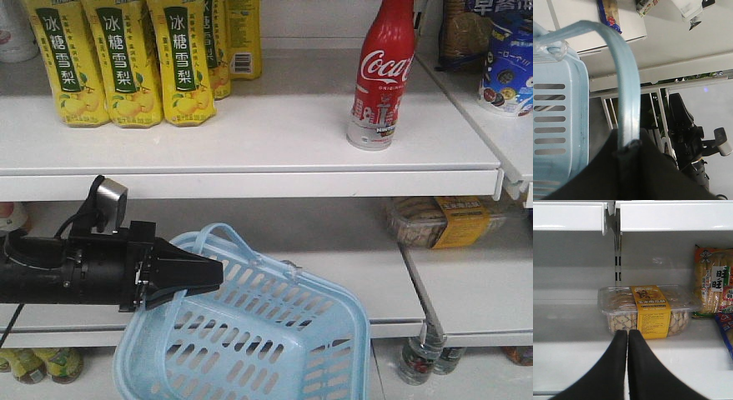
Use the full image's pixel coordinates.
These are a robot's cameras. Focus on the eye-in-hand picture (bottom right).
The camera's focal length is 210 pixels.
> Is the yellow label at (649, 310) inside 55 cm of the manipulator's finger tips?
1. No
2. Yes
2
